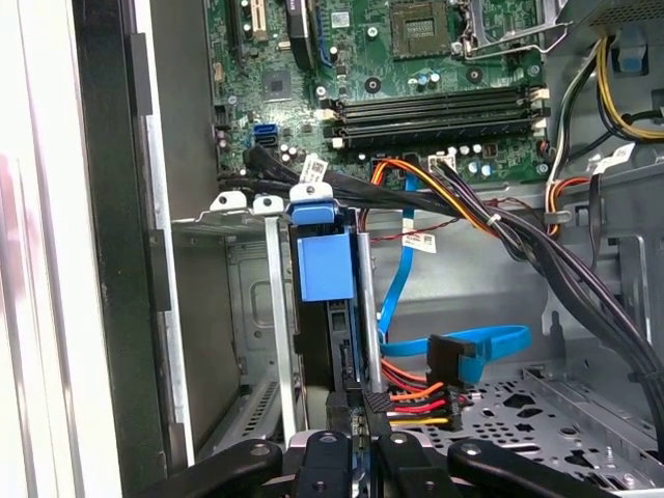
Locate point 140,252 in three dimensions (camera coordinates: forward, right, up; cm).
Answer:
(15.4, -7.1, 0.0)

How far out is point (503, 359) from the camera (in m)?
0.324

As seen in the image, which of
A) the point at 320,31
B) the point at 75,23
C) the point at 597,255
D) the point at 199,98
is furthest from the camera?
the point at 320,31

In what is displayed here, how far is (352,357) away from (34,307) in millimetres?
303

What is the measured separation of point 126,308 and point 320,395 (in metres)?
0.085

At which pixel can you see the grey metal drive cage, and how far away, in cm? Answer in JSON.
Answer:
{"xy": [260, 312], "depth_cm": 32.3}

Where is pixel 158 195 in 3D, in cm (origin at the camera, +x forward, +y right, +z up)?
(15.9, -6.6, 2.3)

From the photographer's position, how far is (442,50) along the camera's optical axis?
302 mm

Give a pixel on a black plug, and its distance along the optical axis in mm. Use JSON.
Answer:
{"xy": [454, 409], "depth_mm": 176}

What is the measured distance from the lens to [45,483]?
0.339 meters

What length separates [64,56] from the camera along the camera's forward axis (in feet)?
1.097

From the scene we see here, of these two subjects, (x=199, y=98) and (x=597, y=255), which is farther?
(x=199, y=98)

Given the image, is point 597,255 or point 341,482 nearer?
point 341,482

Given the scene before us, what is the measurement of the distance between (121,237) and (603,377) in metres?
0.293

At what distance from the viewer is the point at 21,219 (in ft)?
1.108

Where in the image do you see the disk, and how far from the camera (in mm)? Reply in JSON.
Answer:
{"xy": [348, 332], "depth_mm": 173}

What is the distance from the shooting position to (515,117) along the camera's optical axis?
11.48 inches

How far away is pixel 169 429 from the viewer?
0.524ft

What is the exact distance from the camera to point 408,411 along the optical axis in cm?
17.0

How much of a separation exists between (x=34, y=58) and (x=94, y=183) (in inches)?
10.80
